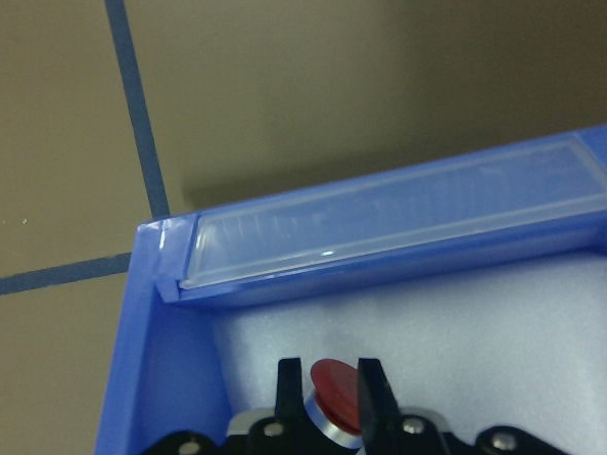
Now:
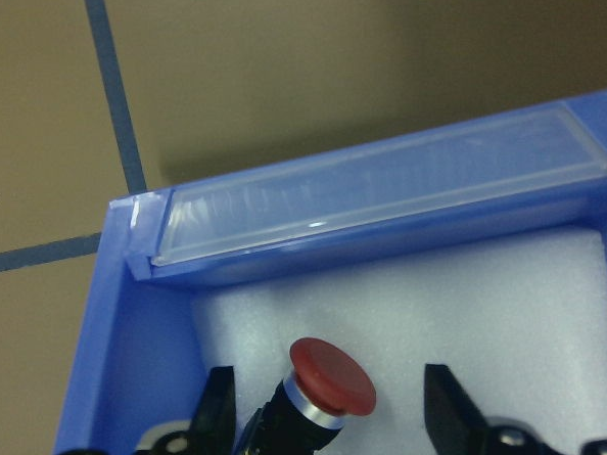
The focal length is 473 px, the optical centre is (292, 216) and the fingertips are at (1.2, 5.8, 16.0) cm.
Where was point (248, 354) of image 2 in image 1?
[268, 374]
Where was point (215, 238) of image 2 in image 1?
[240, 263]
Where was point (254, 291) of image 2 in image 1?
[275, 313]
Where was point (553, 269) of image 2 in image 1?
[565, 295]
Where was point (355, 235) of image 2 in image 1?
[374, 261]
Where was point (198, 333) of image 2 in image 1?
[220, 353]
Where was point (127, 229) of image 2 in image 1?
[155, 253]
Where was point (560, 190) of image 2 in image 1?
[572, 221]
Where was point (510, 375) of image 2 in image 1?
[524, 398]
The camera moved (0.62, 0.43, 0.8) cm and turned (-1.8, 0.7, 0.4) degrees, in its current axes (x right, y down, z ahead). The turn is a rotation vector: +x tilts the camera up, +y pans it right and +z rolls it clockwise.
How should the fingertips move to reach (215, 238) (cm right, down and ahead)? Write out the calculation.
Match in image 1: (240, 263)
Lens distortion: small
Corrected for the turn = (240, 263) rotated by (1.8, -0.7, -0.4) degrees = (235, 248)
Shift in x = 235 - 215 = 20 px
Pixels from centre = 235 - 292 = -57 px
Depth = (focal length × move right - pixels from centre × move ahead) / shift = (473 × 0.62 - (-57) × 0.8) / 20 = (293.26 - (-45.6)) / 20 = 338.86 / 20 = 16.9 cm
Right of the camera = (x - centre x) × depth / focal length = (215 - 292) × 16.9 / 473 = -2.8 cm
Down from the camera = (y - centre y) × depth / focal length = (238 - 216) × 16.9 / 473 = 0.8 cm
Offset = (right, down, depth) - fingertips = (-2.8, 0.8, 16.9) - (1.2, 5.8, 16.0) = (-4.0, -5.0, 0.9) cm
Between the fingers? no
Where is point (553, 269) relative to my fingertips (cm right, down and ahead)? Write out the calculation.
Match in image 1: (565, 295)
Lens distortion: small
Corrected for the turn = (565, 295) rotated by (1.8, -0.7, -0.4) degrees = (557, 277)
Shift in y = 277 - 269 = 8 px, too small to triangulate
Depth by eye ≈ 19.3 cm
Right of the camera = (x - centre x) × depth / focal length = (553 - 292) × 19.3 / 473 = 10.6 cm
Down from the camera = (y - centre y) × depth / focal length = (269 - 216) × 19.3 / 473 = 2.2 cm
Offset = (right, down, depth) - fingertips = (10.6, 2.2, 19.3) - (1.2, 5.8, 16.0) = (9.4, -3.6, 3.3) cm
Between the fingers? no
